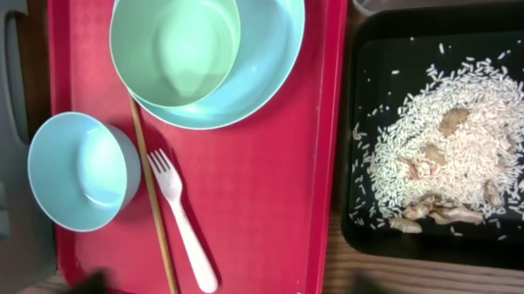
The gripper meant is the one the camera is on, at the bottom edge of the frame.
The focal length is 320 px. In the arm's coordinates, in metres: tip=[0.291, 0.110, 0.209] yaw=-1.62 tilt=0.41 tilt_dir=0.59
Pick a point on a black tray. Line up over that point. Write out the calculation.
Black tray: pixel (479, 29)
Spot straight below the gripper: (286, 178)
Gap right in the picture ~ 0.146 m
Gap up in the picture ~ 0.124 m
Picture right, in the arm's axes = (cos(yaw), sin(yaw)) = (cos(-1.62), sin(-1.62)) = (-0.049, -0.999)
Picture up, in the arm's axes = (-sin(yaw), cos(yaw)) = (0.999, -0.049)
Move = gap right * picture right + gap up * picture up = 0.146 * (-0.049, -0.999) + 0.124 * (0.999, -0.049) = (0.117, -0.152) m
Target = tip + move = (0.291, 0.110) + (0.117, -0.152) = (0.408, -0.042) m
Length of the move = sqrt(0.117**2 + (-0.152)**2) = 0.192 m
Already lined up (within 0.02 m)? 0.192 >= 0.02, so no
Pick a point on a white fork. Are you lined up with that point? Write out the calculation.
White fork: pixel (166, 175)
Spot straight below the gripper: (286, 178)
Gap right in the picture ~ -0.122 m
Gap up in the picture ~ -0.001 m
Picture right, in the arm's axes = (cos(yaw), sin(yaw)) = (cos(-1.62), sin(-1.62)) = (-0.049, -0.999)
Picture up, in the arm's axes = (-sin(yaw), cos(yaw)) = (0.999, -0.049)
Move = gap right * picture right + gap up * picture up = -0.122 * (-0.049, -0.999) + (-0.001) * (0.999, -0.049) = (0.005, 0.122) m
Target = tip + move = (0.291, 0.110) + (0.005, 0.122) = (0.296, 0.232) m
Length of the move = sqrt(0.005**2 + 0.122**2) = 0.122 m
Lined up (within 0.02 m)? 0.122 >= 0.02, so no
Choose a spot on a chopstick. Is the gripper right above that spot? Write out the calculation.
Chopstick: pixel (145, 159)
Spot straight below the gripper: (286, 178)
Gap right in the picture ~ -0.147 m
Gap up in the picture ~ 0.014 m
Picture right, in the arm's axes = (cos(yaw), sin(yaw)) = (cos(-1.62), sin(-1.62)) = (-0.049, -0.999)
Picture up, in the arm's axes = (-sin(yaw), cos(yaw)) = (0.999, -0.049)
Move = gap right * picture right + gap up * picture up = -0.147 * (-0.049, -0.999) + 0.014 * (0.999, -0.049) = (0.021, 0.146) m
Target = tip + move = (0.291, 0.110) + (0.021, 0.146) = (0.312, 0.256) m
Length of the move = sqrt(0.021**2 + 0.146**2) = 0.148 m
Lined up (within 0.02 m)? 0.148 >= 0.02, so no
